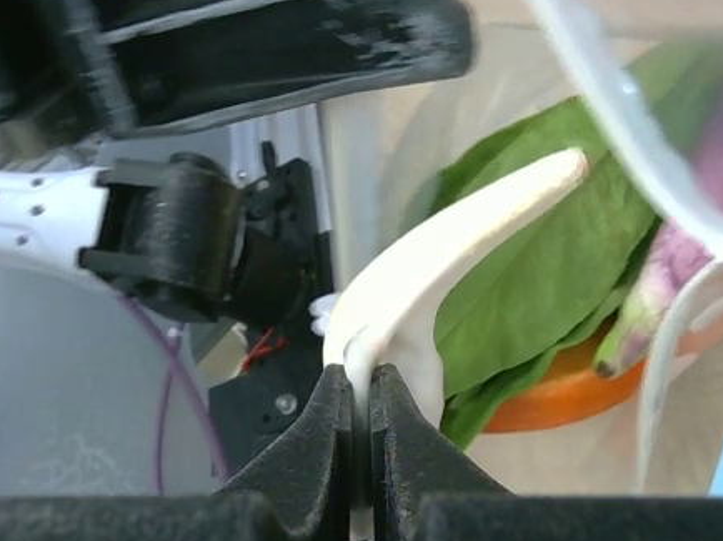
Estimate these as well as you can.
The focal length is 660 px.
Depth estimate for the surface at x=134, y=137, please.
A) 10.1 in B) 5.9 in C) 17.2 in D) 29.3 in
B

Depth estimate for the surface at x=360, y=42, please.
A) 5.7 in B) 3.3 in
A

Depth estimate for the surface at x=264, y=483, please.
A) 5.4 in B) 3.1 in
B

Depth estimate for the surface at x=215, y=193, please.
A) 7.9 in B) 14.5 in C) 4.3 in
B

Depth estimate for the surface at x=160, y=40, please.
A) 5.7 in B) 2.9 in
A

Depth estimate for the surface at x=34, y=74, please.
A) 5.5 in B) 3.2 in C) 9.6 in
A

